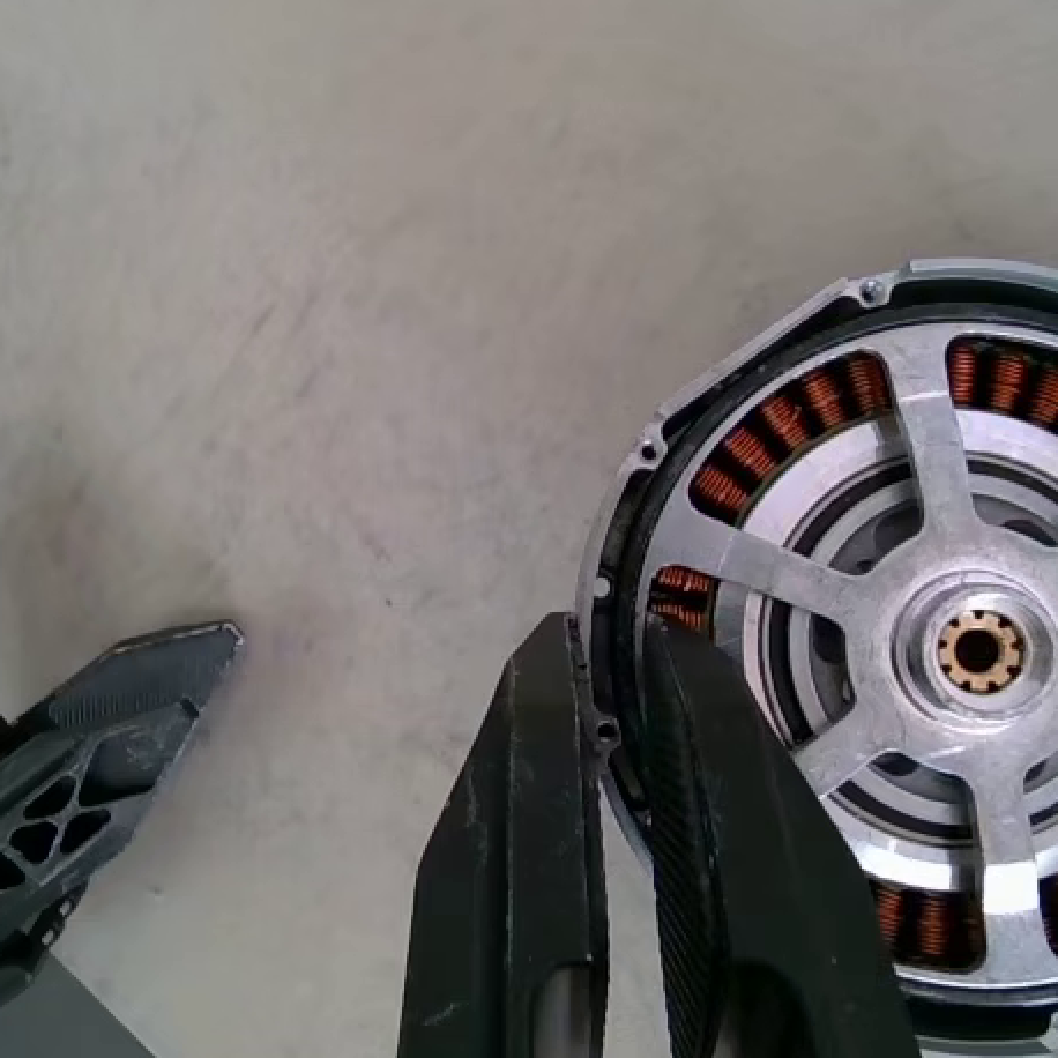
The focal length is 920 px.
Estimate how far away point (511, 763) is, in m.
0.07
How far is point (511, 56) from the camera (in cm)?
17.2
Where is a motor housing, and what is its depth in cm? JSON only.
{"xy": [691, 451], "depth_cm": 10.4}
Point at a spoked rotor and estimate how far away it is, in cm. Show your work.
Pixel: (975, 645)
Edges: (912, 264), (912, 999)
Span in the image = 999 - 264 = 735 px
Physical span ≈ 7.8 cm
Depth = focal length · physical span / span in the image = 920 · 7.8 / 735 = 9.8 cm
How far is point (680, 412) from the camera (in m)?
0.10
